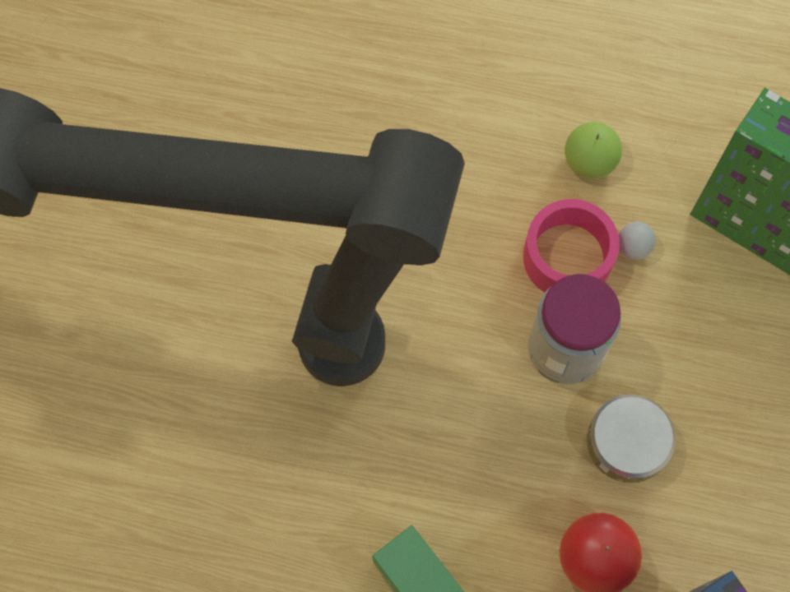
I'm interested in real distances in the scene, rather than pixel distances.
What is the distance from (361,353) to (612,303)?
243 mm

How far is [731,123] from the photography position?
54.86 inches

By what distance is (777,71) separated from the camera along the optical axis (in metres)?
1.41

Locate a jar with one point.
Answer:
(573, 328)

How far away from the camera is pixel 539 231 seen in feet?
4.36

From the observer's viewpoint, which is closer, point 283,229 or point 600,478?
point 600,478

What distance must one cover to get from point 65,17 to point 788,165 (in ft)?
2.69

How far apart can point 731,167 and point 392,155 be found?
47.6 cm

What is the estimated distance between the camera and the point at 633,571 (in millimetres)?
1178

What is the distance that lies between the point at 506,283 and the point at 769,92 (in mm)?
332

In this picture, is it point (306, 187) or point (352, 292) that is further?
point (352, 292)

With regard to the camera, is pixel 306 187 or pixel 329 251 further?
pixel 329 251

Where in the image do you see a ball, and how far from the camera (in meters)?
(637,240), 1.308 meters

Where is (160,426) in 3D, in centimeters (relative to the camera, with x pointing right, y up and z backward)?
(-24.1, -13.4, -128.8)

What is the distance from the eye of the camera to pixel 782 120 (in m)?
1.17

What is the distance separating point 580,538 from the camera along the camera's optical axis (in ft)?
3.88

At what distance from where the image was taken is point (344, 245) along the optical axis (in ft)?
3.31

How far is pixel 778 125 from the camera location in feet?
3.83

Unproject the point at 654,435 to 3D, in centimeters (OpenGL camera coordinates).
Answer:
(25.7, -13.8, -124.4)
